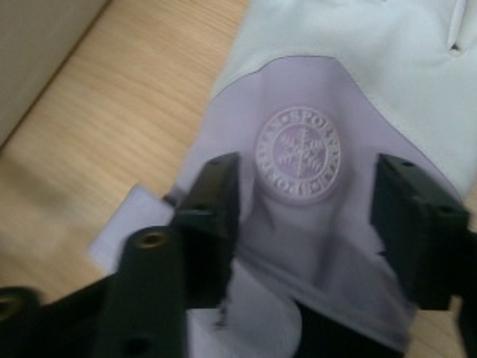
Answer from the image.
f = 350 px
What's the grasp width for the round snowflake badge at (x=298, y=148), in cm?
About 2.2 cm.
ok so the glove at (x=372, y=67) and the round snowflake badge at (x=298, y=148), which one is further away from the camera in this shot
The glove.
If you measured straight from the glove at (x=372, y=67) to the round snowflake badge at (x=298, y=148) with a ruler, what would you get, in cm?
About 4.3 cm.
